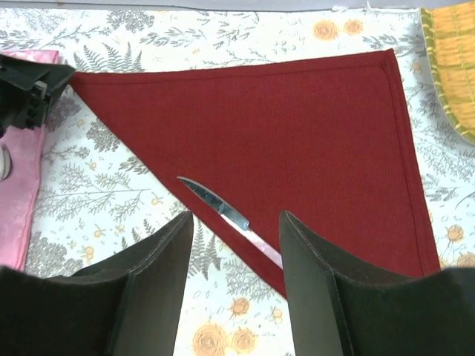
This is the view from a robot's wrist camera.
**Left or right: which way must the jaws travel to line up with the yellow woven basket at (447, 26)?**
Right.

**Which way is the napkin at (307, 137), left or right of the gripper jaws?**
Right.

**How far forward, along the gripper's axis, is the knife from the tips of the jaws (inches)?**
Approximately 5.1in.

**How far to the left or right of where the gripper is pointing is the knife (inches)?**
Left by 0.5in.

**How far to go forward till I'm level with the yellow woven basket (inches)?**
Approximately 12.6in.

**the depth at the napkin at (307, 137) (inches)?**
Approximately 15.3in.

